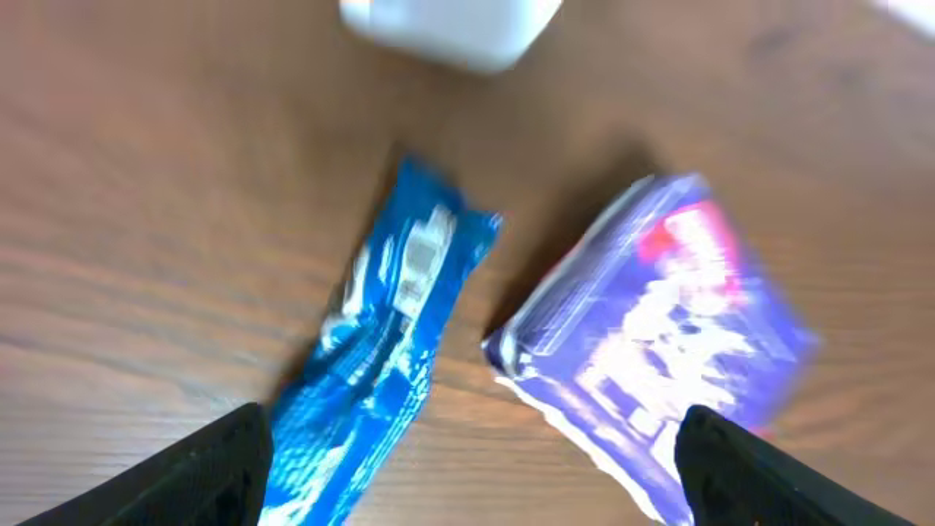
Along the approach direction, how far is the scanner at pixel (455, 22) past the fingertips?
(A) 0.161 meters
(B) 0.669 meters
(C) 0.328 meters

(A) 0.161 meters

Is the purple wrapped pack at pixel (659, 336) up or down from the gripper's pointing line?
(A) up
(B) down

(B) down

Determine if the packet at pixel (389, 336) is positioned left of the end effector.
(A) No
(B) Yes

(B) Yes

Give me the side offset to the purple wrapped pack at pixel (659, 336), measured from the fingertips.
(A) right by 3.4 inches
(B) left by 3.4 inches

(A) right by 3.4 inches

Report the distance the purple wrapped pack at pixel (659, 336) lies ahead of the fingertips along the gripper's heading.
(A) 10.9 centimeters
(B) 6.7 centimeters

(A) 10.9 centimeters

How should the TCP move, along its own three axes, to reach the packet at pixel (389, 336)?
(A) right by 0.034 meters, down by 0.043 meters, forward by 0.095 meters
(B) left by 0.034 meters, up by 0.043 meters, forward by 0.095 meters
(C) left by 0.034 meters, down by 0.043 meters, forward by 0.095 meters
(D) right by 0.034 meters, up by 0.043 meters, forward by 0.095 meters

(C) left by 0.034 meters, down by 0.043 meters, forward by 0.095 meters

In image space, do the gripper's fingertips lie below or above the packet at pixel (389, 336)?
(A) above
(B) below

(B) below

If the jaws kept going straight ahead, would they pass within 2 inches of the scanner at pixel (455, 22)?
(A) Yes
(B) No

(B) No

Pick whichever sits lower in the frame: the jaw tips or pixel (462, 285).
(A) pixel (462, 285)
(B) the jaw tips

(B) the jaw tips

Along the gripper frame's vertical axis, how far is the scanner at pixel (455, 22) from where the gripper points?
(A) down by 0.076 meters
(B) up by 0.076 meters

(B) up by 0.076 meters

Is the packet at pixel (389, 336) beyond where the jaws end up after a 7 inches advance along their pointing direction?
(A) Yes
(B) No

(B) No

